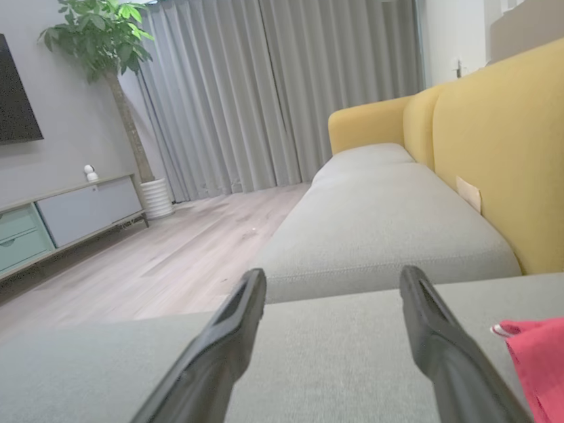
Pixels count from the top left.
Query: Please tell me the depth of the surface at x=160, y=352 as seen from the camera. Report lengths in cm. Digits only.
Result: 41
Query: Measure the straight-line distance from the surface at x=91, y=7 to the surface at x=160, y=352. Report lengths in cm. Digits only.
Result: 356
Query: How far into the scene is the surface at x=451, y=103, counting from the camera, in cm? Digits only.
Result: 113
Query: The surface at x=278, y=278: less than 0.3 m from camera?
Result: No
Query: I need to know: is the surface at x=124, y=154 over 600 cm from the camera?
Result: No
